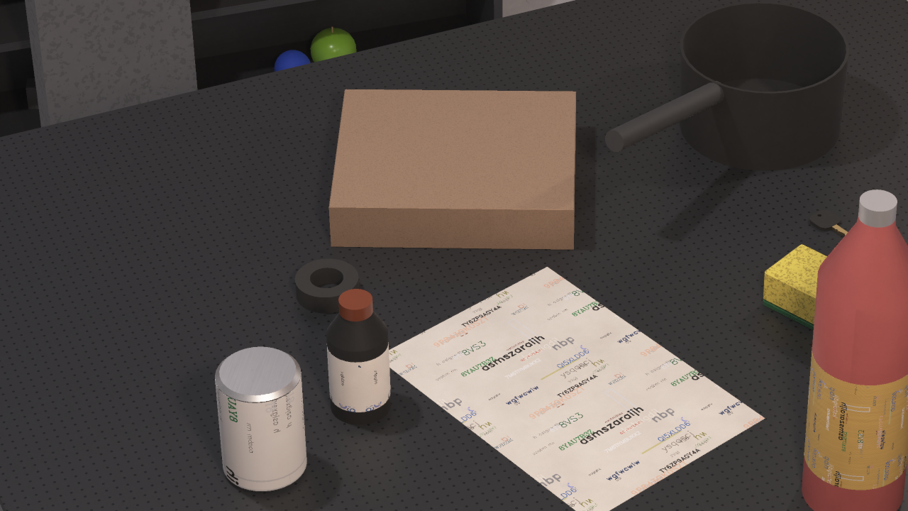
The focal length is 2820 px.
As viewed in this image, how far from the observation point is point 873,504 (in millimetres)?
2404

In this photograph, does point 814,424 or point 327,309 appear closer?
point 814,424

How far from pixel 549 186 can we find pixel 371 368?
0.34m

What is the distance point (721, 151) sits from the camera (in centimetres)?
283.7

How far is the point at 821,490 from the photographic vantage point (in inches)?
94.91

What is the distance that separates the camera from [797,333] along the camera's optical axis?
8.617 feet

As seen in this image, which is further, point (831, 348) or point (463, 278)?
point (463, 278)

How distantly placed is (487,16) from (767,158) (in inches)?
61.45

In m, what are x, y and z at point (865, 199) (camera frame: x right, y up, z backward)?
(0.331, 0.045, -2.265)

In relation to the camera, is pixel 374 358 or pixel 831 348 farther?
pixel 374 358

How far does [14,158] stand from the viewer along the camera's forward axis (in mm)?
2876

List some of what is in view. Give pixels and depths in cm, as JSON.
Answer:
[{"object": "bottle", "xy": [860, 368], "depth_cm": 231.3}, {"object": "can", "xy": [261, 419], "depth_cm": 240.8}]

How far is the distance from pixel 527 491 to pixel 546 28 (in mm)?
748

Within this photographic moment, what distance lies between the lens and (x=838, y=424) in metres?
2.36

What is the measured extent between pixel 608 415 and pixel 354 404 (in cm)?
22.9

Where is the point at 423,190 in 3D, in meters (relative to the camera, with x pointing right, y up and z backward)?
(-0.029, 0.063, -2.735)

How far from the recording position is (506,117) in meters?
2.83

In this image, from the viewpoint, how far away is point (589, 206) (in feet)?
9.16
